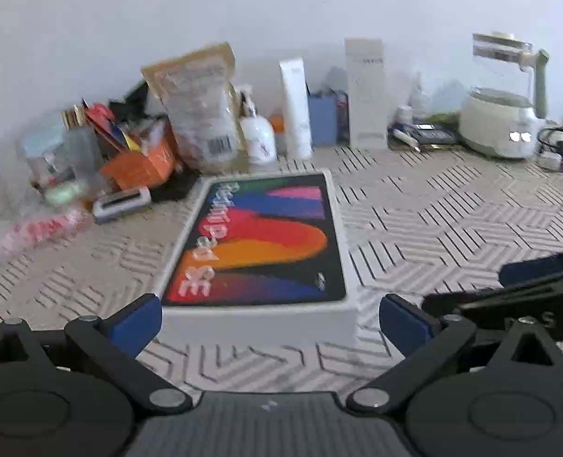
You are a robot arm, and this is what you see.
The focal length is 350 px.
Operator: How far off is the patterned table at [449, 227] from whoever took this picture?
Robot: Around 39.4 cm
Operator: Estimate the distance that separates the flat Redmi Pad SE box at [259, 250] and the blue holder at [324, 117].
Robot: Around 39.7 cm
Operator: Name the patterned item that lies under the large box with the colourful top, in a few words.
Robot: a striped cloth
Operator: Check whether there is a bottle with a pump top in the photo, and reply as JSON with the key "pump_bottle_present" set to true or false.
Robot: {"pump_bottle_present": true}
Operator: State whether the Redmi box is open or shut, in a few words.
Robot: shut
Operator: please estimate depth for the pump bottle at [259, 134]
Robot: Around 59.1 cm
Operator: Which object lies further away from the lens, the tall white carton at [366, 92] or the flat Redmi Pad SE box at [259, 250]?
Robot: The tall white carton
